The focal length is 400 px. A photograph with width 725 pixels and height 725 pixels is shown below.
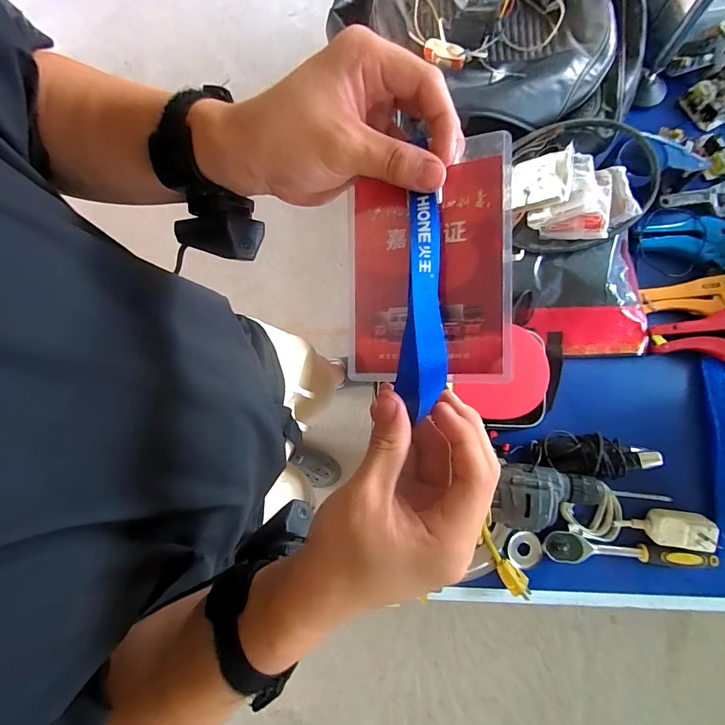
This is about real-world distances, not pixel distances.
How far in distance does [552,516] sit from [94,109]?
0.632 metres

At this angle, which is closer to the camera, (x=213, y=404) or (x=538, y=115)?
(x=213, y=404)

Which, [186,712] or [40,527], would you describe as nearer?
[40,527]

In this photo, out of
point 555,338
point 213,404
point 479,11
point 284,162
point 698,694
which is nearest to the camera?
point 284,162

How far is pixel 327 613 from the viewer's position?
202 millimetres

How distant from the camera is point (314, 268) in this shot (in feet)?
5.143

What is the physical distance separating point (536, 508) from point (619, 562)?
0.672ft

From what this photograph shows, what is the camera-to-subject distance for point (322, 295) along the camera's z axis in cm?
154.5

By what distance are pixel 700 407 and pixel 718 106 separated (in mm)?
609

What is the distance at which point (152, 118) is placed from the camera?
262 millimetres

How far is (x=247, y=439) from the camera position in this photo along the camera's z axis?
0.374 m

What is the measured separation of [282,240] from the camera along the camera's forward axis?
5.200ft

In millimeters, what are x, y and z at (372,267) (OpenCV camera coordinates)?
(6, -59, 248)

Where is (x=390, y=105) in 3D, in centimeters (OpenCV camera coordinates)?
(1.7, -15.3, 23.8)

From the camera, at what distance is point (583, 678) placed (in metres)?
1.140

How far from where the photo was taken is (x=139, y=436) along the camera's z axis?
10.01 inches

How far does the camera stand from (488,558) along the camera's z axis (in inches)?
23.14

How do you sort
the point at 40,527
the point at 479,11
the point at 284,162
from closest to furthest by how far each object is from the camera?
the point at 40,527 < the point at 284,162 < the point at 479,11

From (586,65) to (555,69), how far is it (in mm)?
63

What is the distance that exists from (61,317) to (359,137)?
0.186 m

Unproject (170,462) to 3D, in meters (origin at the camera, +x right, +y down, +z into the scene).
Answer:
(-0.135, 0.070, 0.281)

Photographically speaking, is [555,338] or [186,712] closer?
[186,712]

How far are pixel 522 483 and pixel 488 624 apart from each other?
90.8 centimetres
